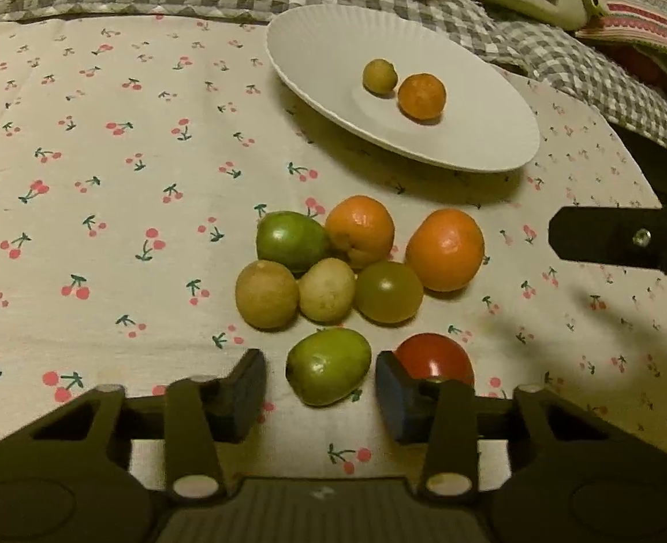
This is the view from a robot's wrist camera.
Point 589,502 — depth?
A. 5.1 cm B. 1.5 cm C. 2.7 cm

A. 5.1 cm

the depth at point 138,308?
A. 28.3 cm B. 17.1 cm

B. 17.1 cm

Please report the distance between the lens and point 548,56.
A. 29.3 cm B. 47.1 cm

B. 47.1 cm

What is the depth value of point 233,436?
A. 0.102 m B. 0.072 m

A. 0.102 m

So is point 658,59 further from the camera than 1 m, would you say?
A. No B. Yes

A. No

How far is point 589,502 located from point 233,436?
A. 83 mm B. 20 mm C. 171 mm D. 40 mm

A. 83 mm

